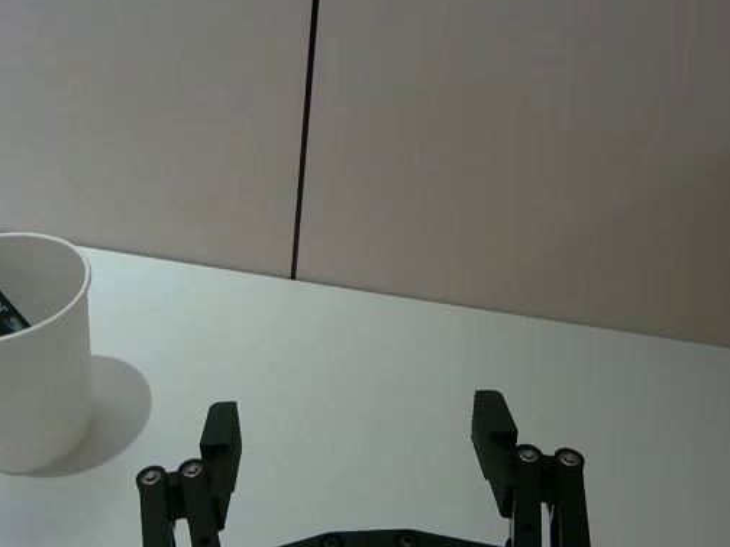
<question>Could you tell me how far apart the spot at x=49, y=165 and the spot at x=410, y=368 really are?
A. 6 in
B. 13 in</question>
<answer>B</answer>
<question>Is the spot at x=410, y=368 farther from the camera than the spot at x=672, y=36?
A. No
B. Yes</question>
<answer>B</answer>
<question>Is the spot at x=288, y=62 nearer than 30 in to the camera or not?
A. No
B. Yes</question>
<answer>B</answer>
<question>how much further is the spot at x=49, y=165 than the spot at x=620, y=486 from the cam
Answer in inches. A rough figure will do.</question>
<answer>3 in.</answer>
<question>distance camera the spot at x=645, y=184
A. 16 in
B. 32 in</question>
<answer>A</answer>
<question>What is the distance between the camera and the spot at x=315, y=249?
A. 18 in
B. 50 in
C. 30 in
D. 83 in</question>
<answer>A</answer>
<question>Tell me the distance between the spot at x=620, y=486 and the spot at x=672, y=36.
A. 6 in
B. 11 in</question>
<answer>B</answer>
